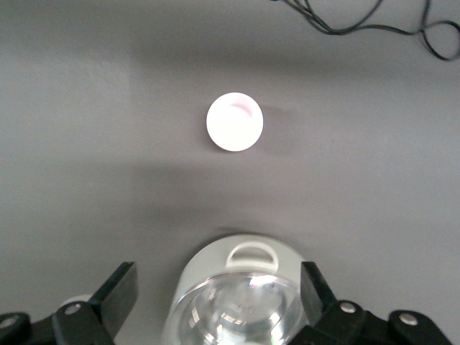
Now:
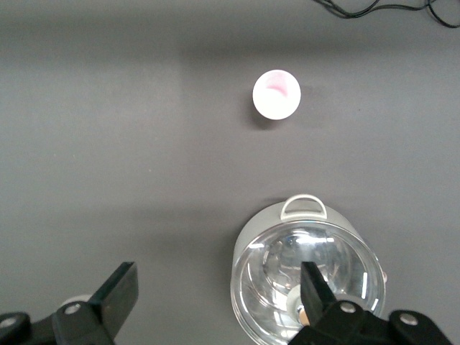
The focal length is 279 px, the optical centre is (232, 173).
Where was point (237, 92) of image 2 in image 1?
[196, 105]
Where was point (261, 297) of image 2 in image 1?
[203, 334]
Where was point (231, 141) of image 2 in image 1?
[184, 160]
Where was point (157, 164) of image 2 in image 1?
[99, 178]
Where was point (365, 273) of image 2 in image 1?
hidden
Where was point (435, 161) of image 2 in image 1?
[406, 205]
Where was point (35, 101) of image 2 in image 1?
out of view
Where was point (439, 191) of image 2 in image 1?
[406, 237]
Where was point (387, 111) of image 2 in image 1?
[361, 145]
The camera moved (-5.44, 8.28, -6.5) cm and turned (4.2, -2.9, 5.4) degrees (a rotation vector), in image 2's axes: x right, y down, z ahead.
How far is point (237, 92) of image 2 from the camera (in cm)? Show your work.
In image 1: (196, 105)
Lens distortion: small
Without the rotation = (196, 105) rotated by (-4.2, 2.9, -5.4) degrees = (206, 130)
Shift in y = 130 - 92 = 38 px
Pixels from centre = 130 - 173 = -43 px
Depth = (focal length * move down - pixels from centre * move ahead) / shift = (279 * 8.28 - (-43) * (-6.5)) / 38 = (2310.12 - 279.5) / 38 = 2030.62 / 38 = 53.4 cm
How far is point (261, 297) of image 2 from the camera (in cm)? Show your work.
In image 1: (203, 334)
Lens distortion: small
Without the rotation = (203, 334) rotated by (-4.2, 2.9, -5.4) degrees = (233, 363)
Shift in y = 363 - 297 = 66 px
Pixels from centre = 363 - 173 = 190 px
Depth = (focal length * move down - pixels from centre * move ahead) / shift = (279 * 8.28 - 190 * (-6.5)) / 66 = (2310.12 - (-1235)) / 66 = 3545.12 / 66 = 53.7 cm
